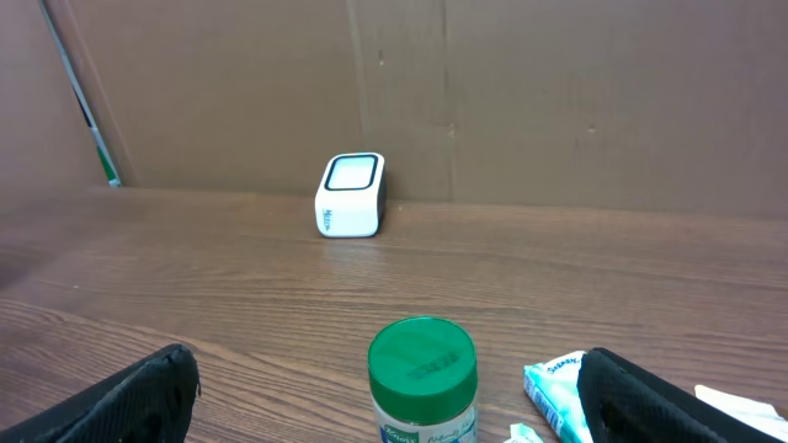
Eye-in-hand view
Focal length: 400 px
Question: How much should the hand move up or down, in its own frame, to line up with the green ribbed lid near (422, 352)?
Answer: 10.1 cm down.

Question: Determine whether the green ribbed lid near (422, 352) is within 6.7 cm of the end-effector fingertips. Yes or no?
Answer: No.

